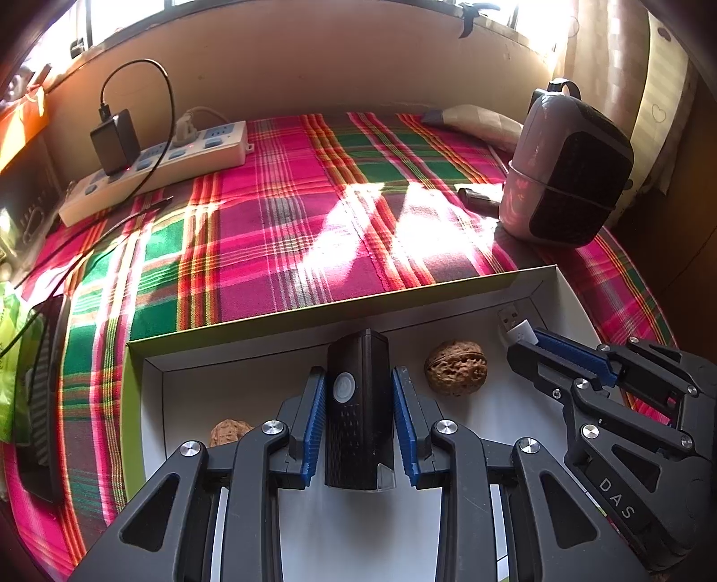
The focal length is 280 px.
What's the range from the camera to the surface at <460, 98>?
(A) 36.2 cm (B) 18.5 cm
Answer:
A
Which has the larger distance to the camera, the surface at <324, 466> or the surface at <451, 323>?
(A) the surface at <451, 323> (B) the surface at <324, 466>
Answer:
A
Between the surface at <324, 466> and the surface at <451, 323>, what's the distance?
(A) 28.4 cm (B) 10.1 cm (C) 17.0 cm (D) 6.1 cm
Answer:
B
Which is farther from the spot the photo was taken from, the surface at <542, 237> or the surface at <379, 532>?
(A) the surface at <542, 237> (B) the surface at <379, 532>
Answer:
A
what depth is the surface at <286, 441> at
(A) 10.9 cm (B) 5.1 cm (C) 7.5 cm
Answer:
C
